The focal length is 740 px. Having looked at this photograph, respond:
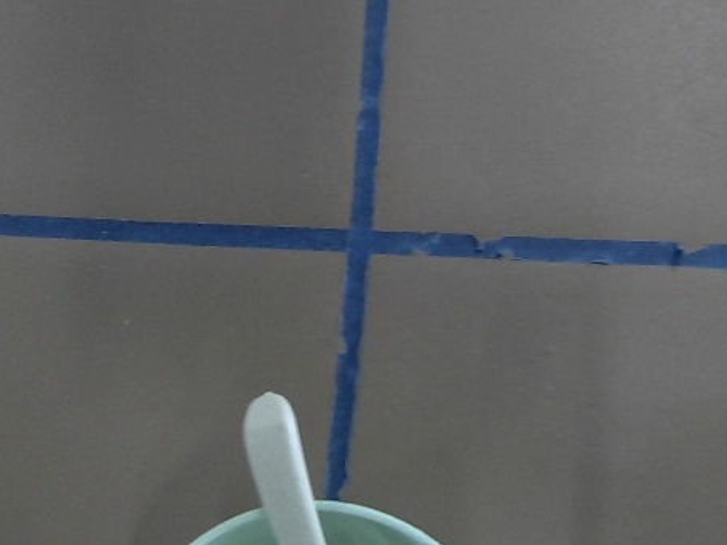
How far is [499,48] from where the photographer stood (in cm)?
32.1

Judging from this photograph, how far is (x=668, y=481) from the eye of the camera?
0.28 m

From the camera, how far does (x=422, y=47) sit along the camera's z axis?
12.83 inches

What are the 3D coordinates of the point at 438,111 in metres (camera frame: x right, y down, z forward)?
(0.032, -0.069, 0.319)

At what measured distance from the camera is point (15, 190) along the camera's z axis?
1.115 feet

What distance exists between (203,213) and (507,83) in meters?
0.14

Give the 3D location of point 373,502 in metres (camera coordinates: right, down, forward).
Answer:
(0.004, 0.092, 0.291)

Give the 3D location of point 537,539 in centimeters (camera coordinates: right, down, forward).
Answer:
(6.7, 10.3, 28.0)

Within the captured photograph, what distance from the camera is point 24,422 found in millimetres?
317

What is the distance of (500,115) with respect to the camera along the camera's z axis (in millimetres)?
315

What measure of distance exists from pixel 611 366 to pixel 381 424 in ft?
0.31

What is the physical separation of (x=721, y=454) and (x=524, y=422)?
0.07 m

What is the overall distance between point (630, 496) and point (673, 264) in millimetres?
92

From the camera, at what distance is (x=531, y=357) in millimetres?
294

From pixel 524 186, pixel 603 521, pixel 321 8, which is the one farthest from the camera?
pixel 321 8

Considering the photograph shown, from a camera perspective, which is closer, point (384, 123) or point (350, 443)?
point (350, 443)

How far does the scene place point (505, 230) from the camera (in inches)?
12.01

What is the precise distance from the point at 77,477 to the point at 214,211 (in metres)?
0.13

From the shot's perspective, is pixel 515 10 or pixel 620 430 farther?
pixel 515 10

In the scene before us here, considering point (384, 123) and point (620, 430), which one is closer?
point (620, 430)

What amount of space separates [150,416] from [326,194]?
12.0cm

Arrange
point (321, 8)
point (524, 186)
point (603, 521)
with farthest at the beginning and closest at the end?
point (321, 8)
point (524, 186)
point (603, 521)

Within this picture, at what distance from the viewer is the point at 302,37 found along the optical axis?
1.098ft
